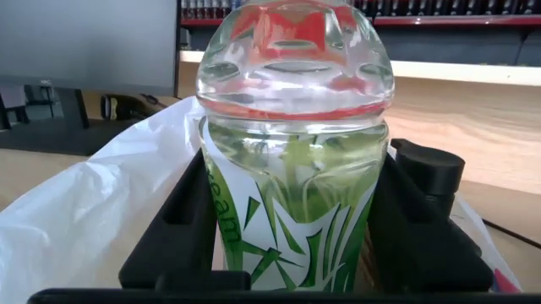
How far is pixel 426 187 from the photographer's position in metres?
0.151

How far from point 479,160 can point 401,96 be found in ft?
0.508

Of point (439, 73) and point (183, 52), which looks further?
point (183, 52)

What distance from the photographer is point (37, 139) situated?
1.756 ft

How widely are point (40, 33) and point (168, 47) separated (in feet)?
0.883

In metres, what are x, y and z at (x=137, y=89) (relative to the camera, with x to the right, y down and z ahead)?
(-0.237, -0.118, 0.493)

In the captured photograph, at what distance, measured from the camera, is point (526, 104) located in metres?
0.381

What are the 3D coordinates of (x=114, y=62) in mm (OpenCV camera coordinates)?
(-279, -166, 493)

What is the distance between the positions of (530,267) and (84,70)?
0.691 metres

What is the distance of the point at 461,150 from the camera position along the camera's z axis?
434 mm

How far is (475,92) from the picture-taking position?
1.321 ft

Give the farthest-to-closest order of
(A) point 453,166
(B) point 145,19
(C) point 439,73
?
(B) point 145,19, (C) point 439,73, (A) point 453,166

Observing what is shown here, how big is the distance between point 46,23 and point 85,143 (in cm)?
24.1

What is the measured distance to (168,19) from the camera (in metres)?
0.460

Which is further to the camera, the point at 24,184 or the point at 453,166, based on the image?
the point at 24,184

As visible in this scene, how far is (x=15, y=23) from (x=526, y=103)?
87.3 centimetres

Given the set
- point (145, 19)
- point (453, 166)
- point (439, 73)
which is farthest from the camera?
point (145, 19)

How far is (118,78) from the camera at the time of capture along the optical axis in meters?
0.497

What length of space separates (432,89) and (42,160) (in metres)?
0.653

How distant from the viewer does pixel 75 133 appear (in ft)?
1.834

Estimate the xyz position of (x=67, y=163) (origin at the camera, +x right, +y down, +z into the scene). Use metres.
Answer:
(-0.334, 0.015, 0.452)

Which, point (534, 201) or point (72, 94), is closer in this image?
point (534, 201)

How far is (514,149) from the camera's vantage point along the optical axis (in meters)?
0.402
